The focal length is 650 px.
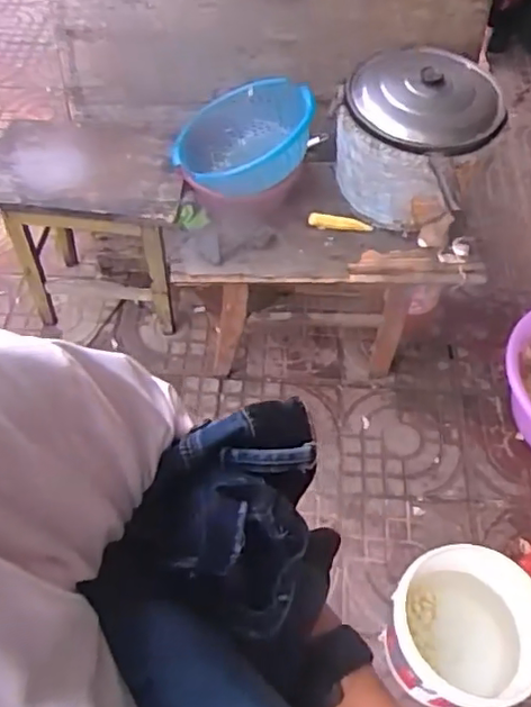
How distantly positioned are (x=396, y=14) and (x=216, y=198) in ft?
1.925

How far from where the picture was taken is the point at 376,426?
1.652m

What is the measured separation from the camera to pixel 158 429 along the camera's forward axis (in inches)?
14.46

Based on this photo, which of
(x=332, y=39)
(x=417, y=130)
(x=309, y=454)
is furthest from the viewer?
(x=332, y=39)

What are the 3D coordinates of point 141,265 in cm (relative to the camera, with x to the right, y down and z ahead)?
(-36.2, -25.6, 189.0)

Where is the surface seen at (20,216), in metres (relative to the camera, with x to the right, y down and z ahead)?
(-0.537, -0.301, 1.419)

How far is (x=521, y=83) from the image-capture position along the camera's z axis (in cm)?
239.8

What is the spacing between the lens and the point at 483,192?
6.949 ft

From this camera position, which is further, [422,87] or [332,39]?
[332,39]

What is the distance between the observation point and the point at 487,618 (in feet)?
4.206

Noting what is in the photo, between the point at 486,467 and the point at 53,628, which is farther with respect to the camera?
the point at 486,467

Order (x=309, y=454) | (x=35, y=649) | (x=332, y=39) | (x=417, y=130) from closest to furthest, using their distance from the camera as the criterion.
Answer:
(x=35, y=649) < (x=309, y=454) < (x=417, y=130) < (x=332, y=39)

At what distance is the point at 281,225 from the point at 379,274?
0.258 meters

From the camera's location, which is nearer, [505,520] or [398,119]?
[398,119]

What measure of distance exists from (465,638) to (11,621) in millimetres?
1240

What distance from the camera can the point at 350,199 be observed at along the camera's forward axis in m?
1.454

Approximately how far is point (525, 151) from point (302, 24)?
114.9cm

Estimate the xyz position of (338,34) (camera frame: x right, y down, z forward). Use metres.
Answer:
(0.165, -0.725, 1.462)

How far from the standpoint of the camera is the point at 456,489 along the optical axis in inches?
62.32

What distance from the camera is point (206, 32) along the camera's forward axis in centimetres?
145.0

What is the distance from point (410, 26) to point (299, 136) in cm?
43.6

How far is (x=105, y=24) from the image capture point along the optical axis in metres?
1.438

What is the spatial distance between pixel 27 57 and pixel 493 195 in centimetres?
176.3
